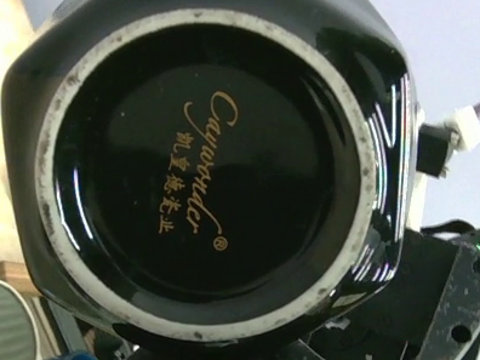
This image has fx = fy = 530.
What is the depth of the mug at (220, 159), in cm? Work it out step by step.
Physical size ≈ 6.6 cm
Edges: (7, 159), (412, 159)
Size in pixels = 412 - 7 = 405 px
Distance from the camera = focal length · physical size / size in pixels = 530 · 6.6 / 405 = 8.6 cm
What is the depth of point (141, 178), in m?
0.087
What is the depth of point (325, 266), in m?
0.084
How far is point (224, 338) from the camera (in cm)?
8.6
